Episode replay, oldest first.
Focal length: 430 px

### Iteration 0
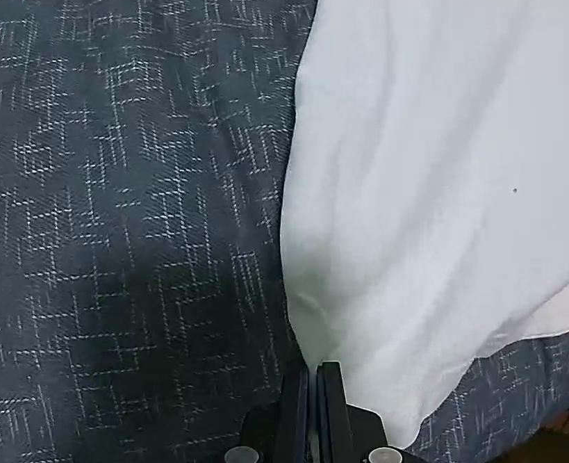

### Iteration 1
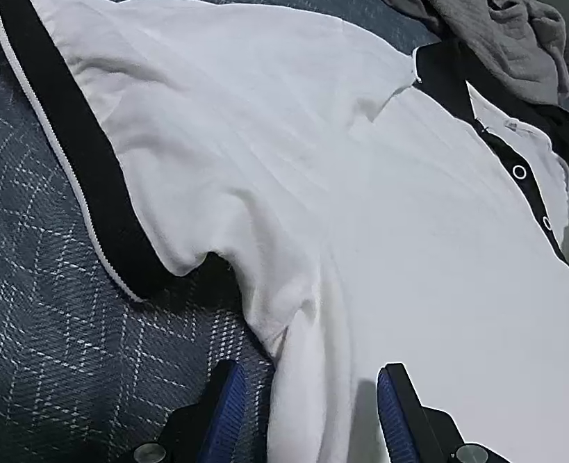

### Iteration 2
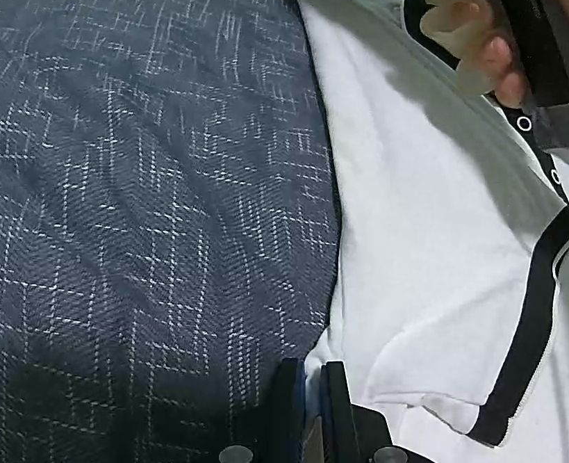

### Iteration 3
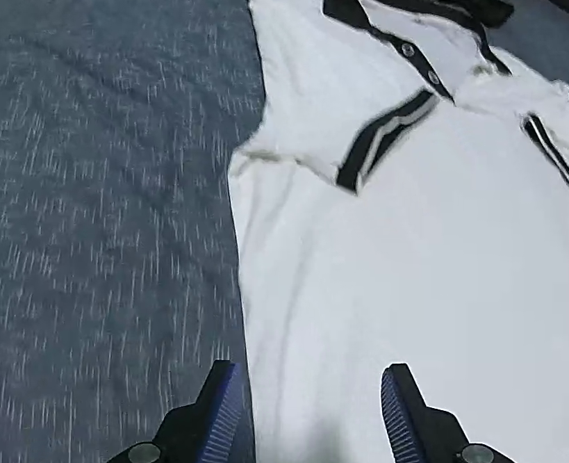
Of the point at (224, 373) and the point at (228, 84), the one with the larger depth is the point at (228, 84).
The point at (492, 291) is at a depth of 28.9 centimetres.
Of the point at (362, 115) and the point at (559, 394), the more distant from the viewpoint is the point at (362, 115).
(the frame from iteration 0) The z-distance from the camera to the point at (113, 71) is 15.2 centimetres.
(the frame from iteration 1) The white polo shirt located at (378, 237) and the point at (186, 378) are 9.5 centimetres apart.
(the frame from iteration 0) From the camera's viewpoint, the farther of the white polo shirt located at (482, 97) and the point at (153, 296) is the white polo shirt located at (482, 97).
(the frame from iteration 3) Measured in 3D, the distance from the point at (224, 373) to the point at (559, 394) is 27.5 centimetres.
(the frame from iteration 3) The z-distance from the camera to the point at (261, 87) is 34.4 centimetres.
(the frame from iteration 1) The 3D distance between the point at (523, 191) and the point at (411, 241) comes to 15.9 centimetres.
